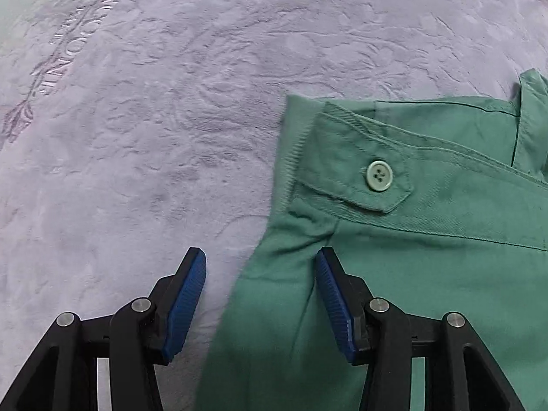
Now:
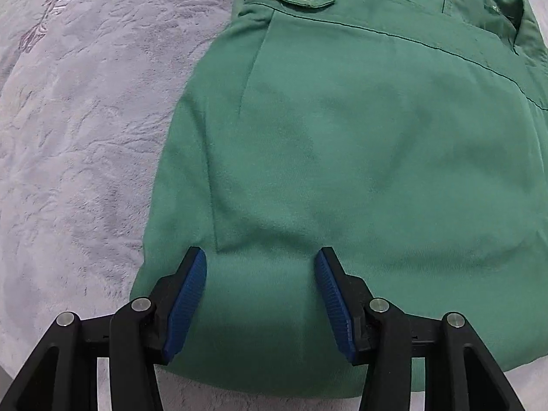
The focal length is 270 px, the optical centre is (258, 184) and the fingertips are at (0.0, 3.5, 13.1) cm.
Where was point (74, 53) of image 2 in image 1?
[63, 174]
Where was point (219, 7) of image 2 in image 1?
[255, 155]
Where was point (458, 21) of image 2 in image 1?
[526, 177]
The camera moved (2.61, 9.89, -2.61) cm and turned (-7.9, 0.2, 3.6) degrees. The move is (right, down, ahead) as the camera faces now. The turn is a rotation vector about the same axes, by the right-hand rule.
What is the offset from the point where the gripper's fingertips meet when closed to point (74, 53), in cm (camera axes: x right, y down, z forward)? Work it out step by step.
In image 1: (63, 174)
Lens distortion: too large to triangulate
Depth by eye ≈ 17.8 cm
Right of the camera ≈ -16.5 cm
Down from the camera ≈ -11.7 cm
From the fingertips = (right, down, depth) − fingertips = (-16.5, -11.7, 17.8) − (0.0, 3.5, 13.1) = (-16.5, -15.2, 4.7) cm
Would the fingertips close on that exact spot? no
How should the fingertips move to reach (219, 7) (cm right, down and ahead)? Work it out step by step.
In image 1: (255, 155)
Lens distortion: too large to triangulate
Depth by eye ≈ 16.7 cm
Right of the camera ≈ -3.0 cm
Down from the camera ≈ -13.2 cm
From the fingertips = (right, down, depth) − fingertips = (-3.0, -13.2, 16.7) − (0.0, 3.5, 13.1) = (-3.0, -16.7, 3.6) cm
Would the fingertips close on that exact spot? no
